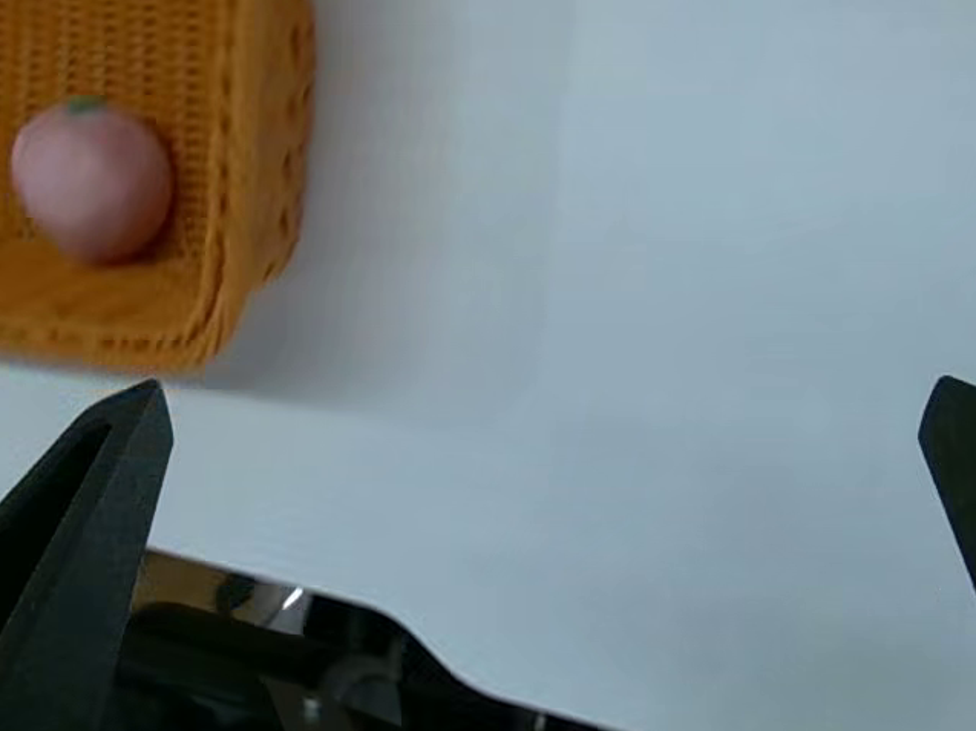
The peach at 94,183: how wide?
6.8 centimeters

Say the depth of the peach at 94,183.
42.1 centimeters

